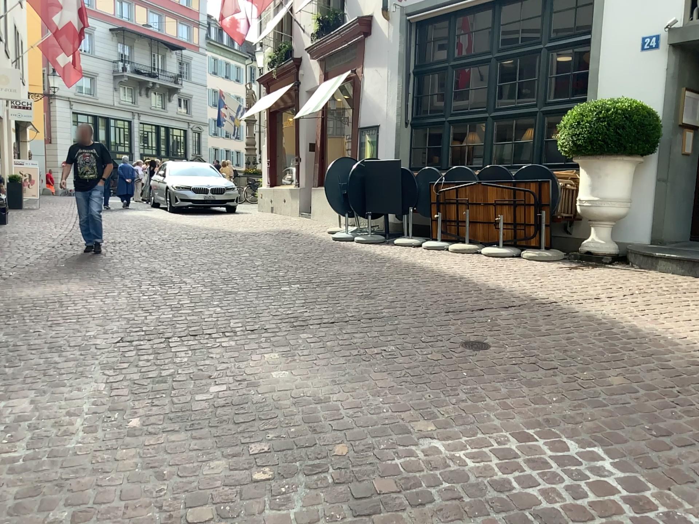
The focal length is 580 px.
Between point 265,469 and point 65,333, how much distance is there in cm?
246

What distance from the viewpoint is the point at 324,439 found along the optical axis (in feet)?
8.38

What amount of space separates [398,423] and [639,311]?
264 centimetres

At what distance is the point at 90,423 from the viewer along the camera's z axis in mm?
2750

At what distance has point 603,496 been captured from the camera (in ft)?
6.91

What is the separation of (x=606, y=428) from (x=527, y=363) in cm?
81

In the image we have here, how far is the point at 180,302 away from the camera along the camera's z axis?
492cm

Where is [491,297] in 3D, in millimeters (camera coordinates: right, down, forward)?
(1241, 296, 4883)

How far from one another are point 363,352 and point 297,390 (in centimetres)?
67

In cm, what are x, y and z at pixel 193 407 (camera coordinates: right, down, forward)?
(-75, 72, 291)

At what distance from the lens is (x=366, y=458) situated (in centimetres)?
239

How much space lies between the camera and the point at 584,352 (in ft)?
11.5

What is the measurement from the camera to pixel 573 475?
7.34ft

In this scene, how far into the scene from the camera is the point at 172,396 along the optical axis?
120 inches

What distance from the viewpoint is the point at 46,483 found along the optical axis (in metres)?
2.26

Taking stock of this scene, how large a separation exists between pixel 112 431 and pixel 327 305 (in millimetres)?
2300

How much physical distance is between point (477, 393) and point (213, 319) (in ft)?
7.31

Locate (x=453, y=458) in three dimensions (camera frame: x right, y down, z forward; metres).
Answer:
(0.45, 0.80, 2.37)
